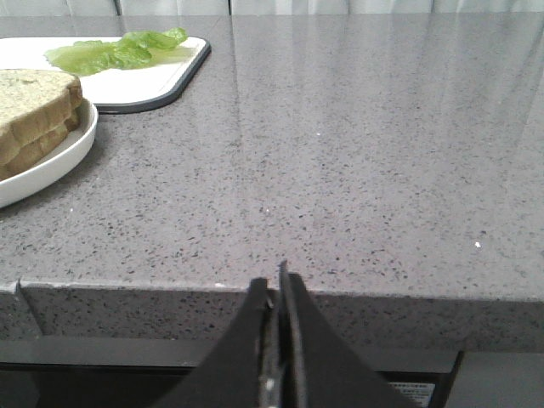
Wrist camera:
> Give the distance from the end effector fingertips to the lettuce at (137, 50). Report lengths in meters. Tell me briefly.
Approximately 0.415 meters.
> How far in front of the end effector tip, along its axis, is the bread at (40, 101)? Report lengths in meters. Tell me briefly.
0.191 meters ahead.
> gripper to the bread at (40, 101): go left or go right? Tell me briefly.
Left, no doubt.
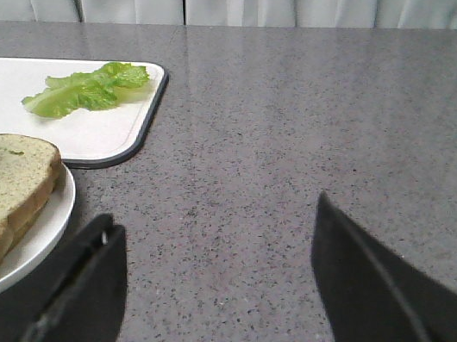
> Give the distance from the end effector fingertips to the bread at (1, 176). Report lengths in meters. Tell me briefly.
Approximately 0.293 meters.
> How far in front of the end effector tip, along its axis, is the lettuce at (93, 91)? Report lengths in meters. Tell me briefly.
0.400 meters ahead.
> gripper to the lettuce at (93, 91): go left or go right? Tell me briefly.
Left, no doubt.
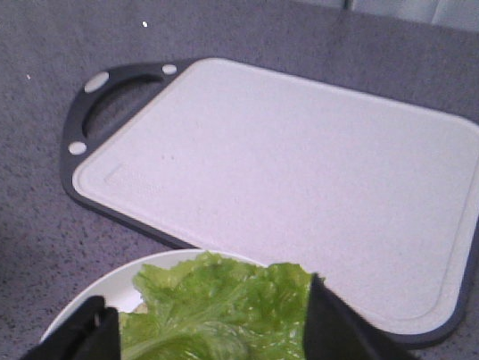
> Give the distance from the end effector fingertips to the lettuce at (214, 350). Report lengths in meters. Tell me briefly.
Approximately 0.103 meters.
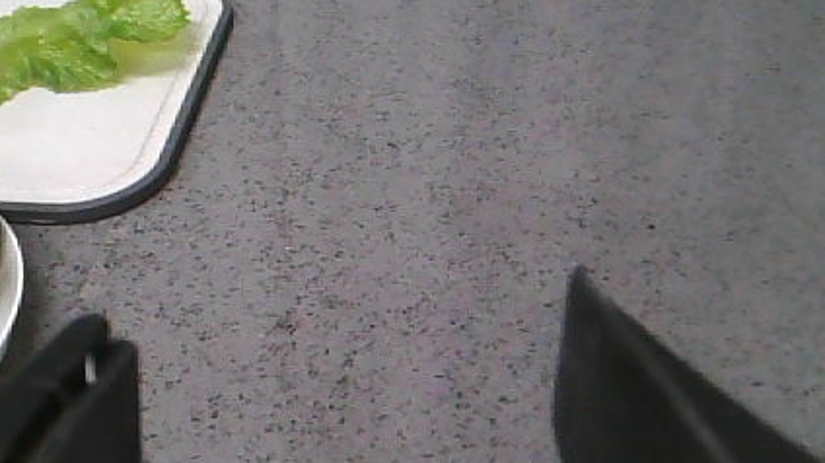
> Give the distance from the end effector fingertips to the lettuce at (53, 49). Report lengths in meters. Tell me briefly.
Approximately 0.434 meters.
